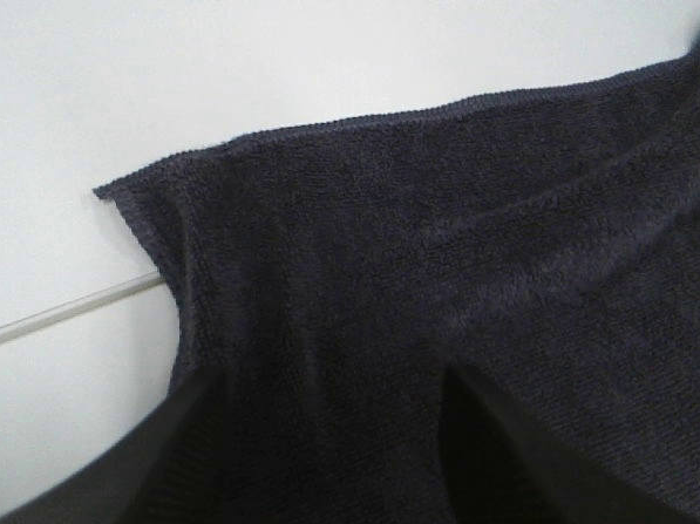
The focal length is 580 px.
<question>Relative move from jaws to the towel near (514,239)?
1) 6 centimeters left; 1 centimeter up; 7 centimeters forward
2) 6 centimeters right; 1 centimeter up; 7 centimeters forward</question>
<answer>2</answer>
